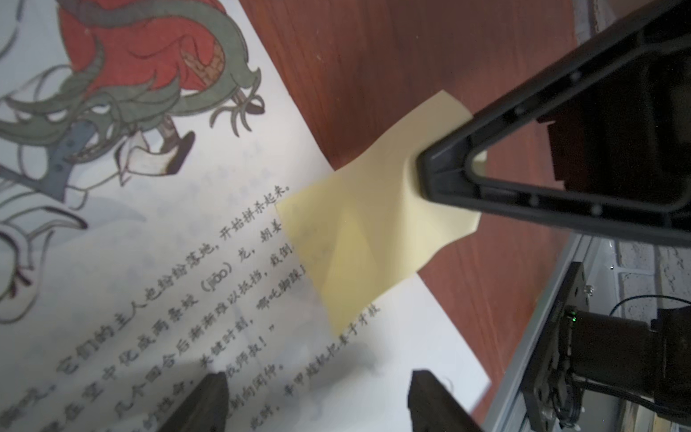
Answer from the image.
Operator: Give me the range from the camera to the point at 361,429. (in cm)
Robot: The camera is 14.2 cm from the point at 361,429.
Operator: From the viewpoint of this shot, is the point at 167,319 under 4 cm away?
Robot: No.
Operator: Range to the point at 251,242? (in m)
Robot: Its depth is about 0.102 m.
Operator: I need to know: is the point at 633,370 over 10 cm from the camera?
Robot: Yes.
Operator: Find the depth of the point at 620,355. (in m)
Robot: Around 0.287 m.
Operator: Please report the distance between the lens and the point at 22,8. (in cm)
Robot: That's 6.2 cm.
